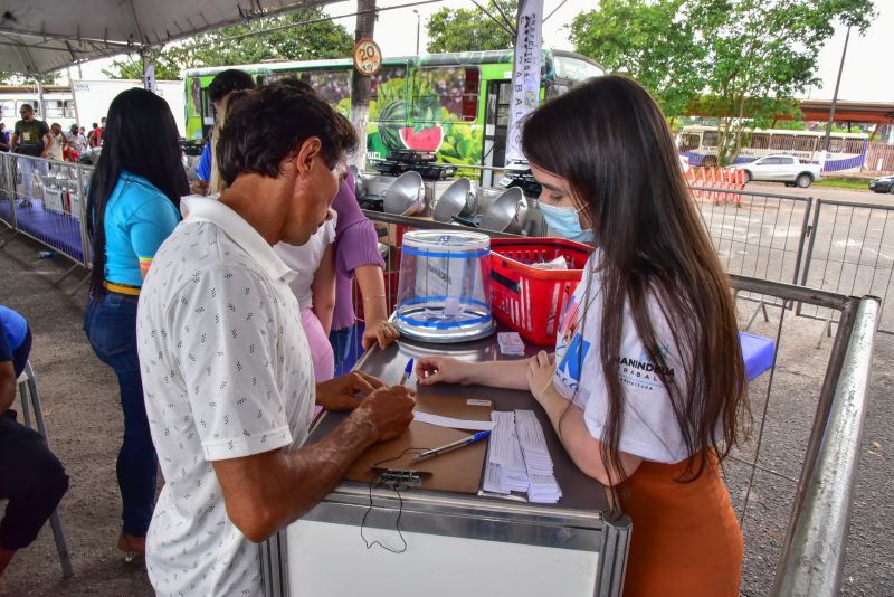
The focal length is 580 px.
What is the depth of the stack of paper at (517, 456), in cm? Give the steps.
Opposite edges: (529, 410), (529, 501)
Physical size ≈ 19.5 cm
Apparent size = 501 − 410 = 91 px
Distance = focal length × physical size / apparent size = 580 × 19.5 / 91 = 124.3 cm
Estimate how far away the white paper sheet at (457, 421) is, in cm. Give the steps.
Opposite edges: (413, 417), (493, 427)
Physical size ≈ 19.6 cm
Apparent size = √((493 − 413)² + (427 − 417)²) = 81 px
Distance = focal length × physical size / apparent size = 580 × 19.6 / 81 = 140.3 cm
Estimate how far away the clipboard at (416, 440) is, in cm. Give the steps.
Opposite edges: (348, 471), (479, 486)
Physical size ≈ 28.1 cm
Apparent size = √((479 − 348)² + (486 − 471)²) = 132 px
Distance = focal length × physical size / apparent size = 580 × 28.1 / 132 = 123.5 cm
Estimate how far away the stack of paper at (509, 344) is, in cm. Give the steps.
Opposite edges: (497, 344), (524, 344)
Physical size ≈ 9.1 cm
Apparent size = 524 − 497 = 27 px
Distance = focal length × physical size / apparent size = 580 × 9.1 / 27 = 195.5 cm
